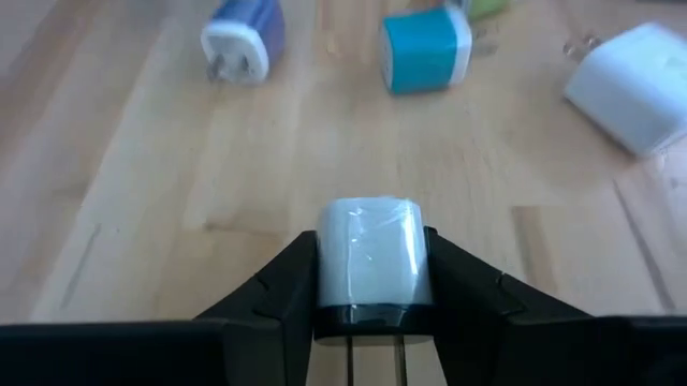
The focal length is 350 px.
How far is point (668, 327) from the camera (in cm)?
3.5
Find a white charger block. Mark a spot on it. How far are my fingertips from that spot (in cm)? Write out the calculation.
Where the fingertips would meet: at (375, 250), depth ≈ 10.9 cm
White charger block: at (370, 234), depth ≈ 8.7 cm
Ahead = object depth − fingertip depth = 8.7 − 10.9 = -2.2 cm
Right of the fingertips ≈ -0.3 cm
Down from the fingertips ≈ -0.8 cm
Straight-line distance = √(ahead² + right² + down²) = √((-2.2)² + (-0.3)² + (-0.8)²) = 2.4 cm
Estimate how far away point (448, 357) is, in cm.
8.2
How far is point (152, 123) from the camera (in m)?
0.169
